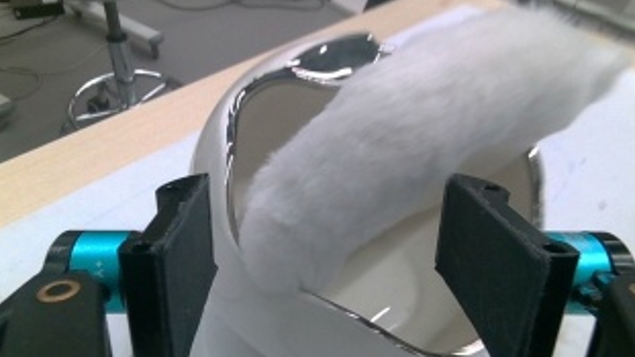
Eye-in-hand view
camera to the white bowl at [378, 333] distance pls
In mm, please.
118 millimetres
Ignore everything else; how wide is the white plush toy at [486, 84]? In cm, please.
2.9 centimetres
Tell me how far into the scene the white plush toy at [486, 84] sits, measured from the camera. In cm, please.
8.7 centimetres
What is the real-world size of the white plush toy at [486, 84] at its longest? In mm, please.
93 millimetres
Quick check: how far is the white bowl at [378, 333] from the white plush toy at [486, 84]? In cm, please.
6.8 centimetres
